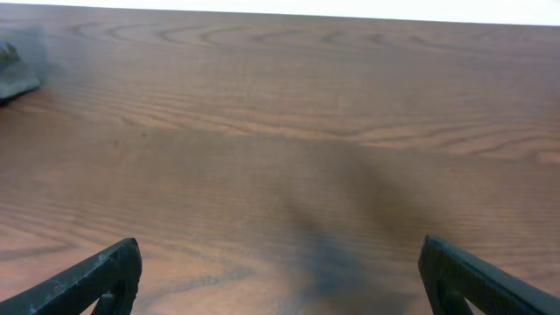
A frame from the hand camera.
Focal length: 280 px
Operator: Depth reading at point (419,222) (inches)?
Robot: approximately 12.3 inches
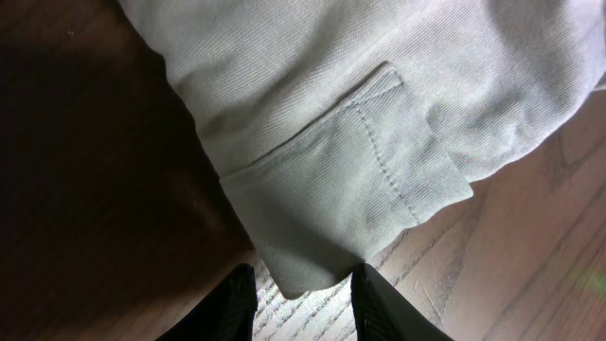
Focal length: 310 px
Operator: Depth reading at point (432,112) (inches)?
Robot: approximately 3.3 inches
